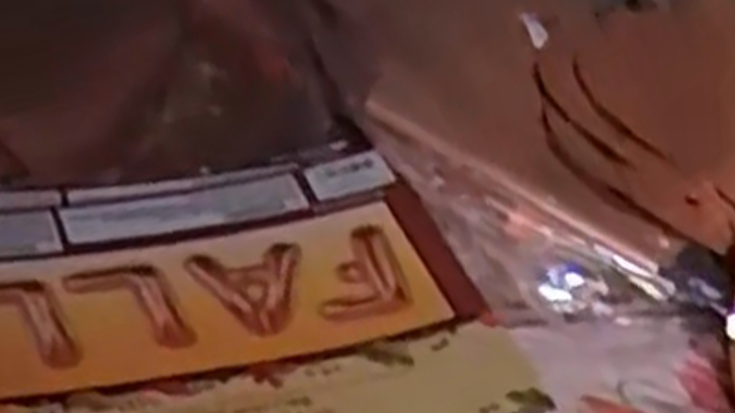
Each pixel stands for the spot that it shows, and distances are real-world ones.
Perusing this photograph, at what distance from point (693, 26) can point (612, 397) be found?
24.5cm

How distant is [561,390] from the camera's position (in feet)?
1.675

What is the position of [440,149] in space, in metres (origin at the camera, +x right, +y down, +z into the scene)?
(0.030, -0.023, 0.555)

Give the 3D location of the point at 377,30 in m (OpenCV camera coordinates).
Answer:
(0.005, -0.086, 0.673)

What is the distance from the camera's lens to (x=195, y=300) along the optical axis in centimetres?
46.6

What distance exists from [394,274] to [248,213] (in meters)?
0.063

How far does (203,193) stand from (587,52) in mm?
216

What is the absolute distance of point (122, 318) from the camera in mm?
467

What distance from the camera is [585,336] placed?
1.762 feet

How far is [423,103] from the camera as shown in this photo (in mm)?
716

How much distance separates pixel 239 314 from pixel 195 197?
0.238ft

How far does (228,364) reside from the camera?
1.453ft

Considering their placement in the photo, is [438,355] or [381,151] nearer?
[438,355]

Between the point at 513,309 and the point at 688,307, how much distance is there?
0.252 feet

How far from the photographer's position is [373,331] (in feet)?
1.511

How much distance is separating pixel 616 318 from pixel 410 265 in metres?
0.101

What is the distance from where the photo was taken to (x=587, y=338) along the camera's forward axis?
536mm

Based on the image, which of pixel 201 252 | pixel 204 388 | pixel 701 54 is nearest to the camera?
pixel 204 388

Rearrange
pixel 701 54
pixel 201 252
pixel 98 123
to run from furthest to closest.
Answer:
pixel 701 54 > pixel 98 123 > pixel 201 252

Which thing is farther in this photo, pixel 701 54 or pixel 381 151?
pixel 701 54

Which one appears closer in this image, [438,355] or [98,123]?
[438,355]

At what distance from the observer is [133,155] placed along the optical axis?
0.582 metres

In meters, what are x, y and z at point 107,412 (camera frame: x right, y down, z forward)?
(-0.080, 0.063, 0.418)
